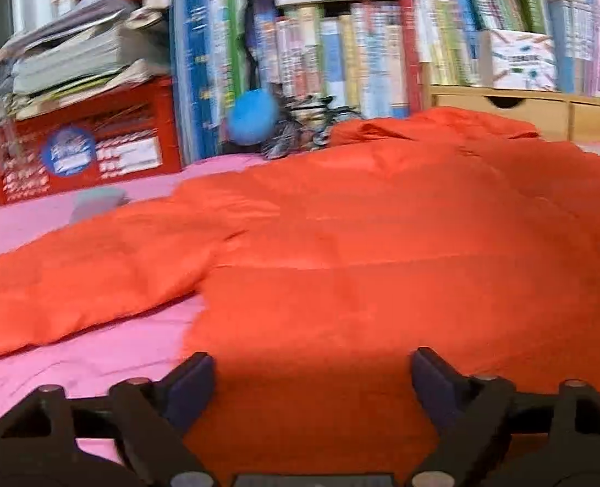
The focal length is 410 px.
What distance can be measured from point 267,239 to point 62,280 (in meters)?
0.12

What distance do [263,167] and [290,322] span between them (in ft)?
0.68

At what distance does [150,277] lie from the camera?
21.1 cm

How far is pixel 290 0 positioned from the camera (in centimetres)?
50.5

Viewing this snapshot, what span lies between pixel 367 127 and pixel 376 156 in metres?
0.06

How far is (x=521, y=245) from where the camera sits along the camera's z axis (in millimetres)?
200

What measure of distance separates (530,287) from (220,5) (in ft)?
1.72

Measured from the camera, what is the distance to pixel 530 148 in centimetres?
35.9

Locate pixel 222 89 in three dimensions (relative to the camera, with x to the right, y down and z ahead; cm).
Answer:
(-10.8, -21.3, 53.7)

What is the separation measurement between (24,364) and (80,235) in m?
0.11

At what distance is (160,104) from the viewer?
517 mm

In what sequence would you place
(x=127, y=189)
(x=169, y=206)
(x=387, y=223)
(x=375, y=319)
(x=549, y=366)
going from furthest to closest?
(x=127, y=189)
(x=169, y=206)
(x=387, y=223)
(x=375, y=319)
(x=549, y=366)

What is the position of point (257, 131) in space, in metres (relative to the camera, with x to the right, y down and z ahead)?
(-0.056, -0.147, 0.524)

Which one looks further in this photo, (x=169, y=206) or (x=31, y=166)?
(x=31, y=166)

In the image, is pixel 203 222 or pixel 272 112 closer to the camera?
pixel 203 222

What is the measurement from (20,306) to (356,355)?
18.5 centimetres

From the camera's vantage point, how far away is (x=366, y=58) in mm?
555

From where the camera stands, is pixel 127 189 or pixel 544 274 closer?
pixel 544 274

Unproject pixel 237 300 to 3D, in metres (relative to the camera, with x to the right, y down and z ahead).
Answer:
(-0.027, 0.024, 0.172)

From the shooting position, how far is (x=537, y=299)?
157 millimetres

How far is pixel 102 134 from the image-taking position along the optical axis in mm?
534

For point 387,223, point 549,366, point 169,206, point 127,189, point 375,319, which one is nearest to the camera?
point 549,366

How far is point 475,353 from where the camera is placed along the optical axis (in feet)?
0.44
